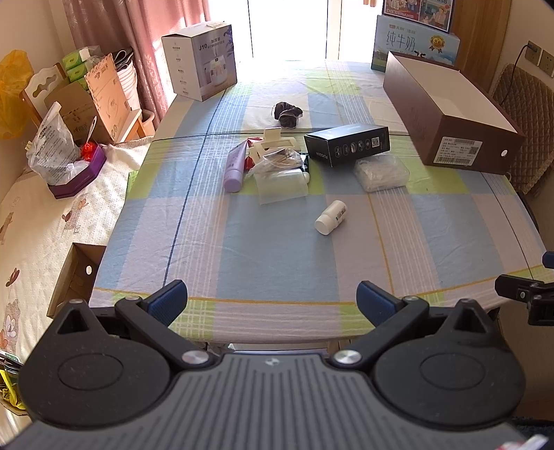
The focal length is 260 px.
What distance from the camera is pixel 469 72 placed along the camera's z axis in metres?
0.707

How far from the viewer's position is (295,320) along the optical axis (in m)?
0.276

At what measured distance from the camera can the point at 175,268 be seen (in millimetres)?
318

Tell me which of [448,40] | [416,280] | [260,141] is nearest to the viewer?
[416,280]

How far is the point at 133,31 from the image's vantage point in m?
1.080

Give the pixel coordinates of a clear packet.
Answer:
[382, 172]

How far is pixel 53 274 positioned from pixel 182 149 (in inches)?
24.90

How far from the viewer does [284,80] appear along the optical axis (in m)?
0.632

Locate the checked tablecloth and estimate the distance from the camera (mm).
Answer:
(277, 256), 326 mm

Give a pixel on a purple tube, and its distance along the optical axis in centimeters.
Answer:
(234,167), 39.0 centimeters

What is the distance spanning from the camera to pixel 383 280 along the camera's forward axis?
300 millimetres

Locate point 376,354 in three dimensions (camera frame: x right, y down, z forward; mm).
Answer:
(28, 36, 62)

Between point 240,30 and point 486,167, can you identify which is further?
point 240,30

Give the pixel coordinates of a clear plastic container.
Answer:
(282, 185)

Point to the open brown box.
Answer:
(448, 113)

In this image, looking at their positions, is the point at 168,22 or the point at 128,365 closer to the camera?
the point at 128,365

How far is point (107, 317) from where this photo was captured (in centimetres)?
8.0

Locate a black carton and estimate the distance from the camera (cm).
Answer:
(347,145), 37.5 cm

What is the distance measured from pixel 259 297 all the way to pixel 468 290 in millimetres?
286

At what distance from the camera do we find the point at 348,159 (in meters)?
0.385

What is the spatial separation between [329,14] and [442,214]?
1.680m

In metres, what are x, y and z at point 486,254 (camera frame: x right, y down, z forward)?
(0.331, 0.049, 0.308)

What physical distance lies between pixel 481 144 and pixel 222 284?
0.511 metres
